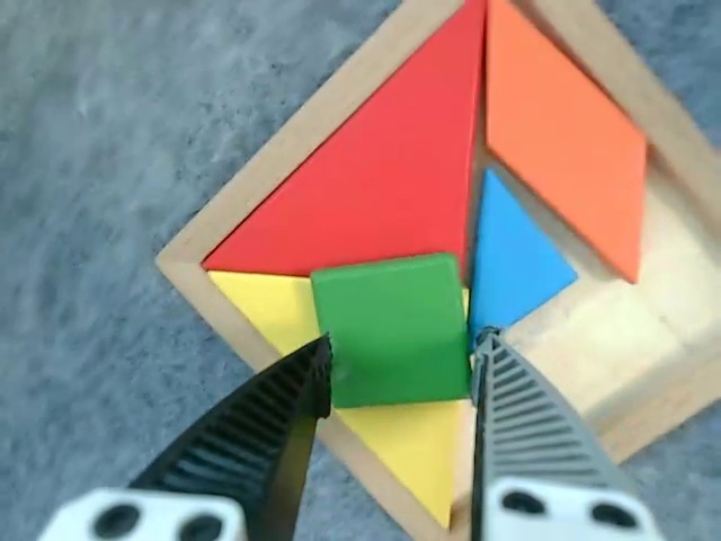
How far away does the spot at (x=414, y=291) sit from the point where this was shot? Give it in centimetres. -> 11.7 centimetres.
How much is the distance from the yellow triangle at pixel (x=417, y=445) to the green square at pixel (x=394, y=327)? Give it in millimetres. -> 36 millimetres.
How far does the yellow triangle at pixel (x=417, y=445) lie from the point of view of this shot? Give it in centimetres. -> 13.4 centimetres.
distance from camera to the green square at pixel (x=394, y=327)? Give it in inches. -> 4.7 inches.
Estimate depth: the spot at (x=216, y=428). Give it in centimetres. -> 9.2 centimetres.
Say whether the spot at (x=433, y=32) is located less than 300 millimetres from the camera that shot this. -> Yes.
